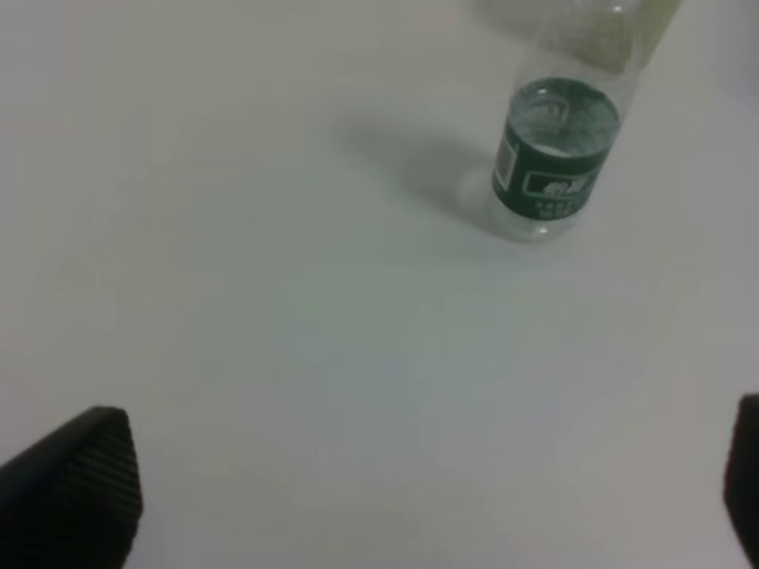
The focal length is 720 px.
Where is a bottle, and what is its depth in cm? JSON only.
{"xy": [581, 68], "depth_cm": 31.4}
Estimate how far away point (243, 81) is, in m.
0.470
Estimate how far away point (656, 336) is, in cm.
37.0
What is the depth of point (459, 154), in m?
0.442
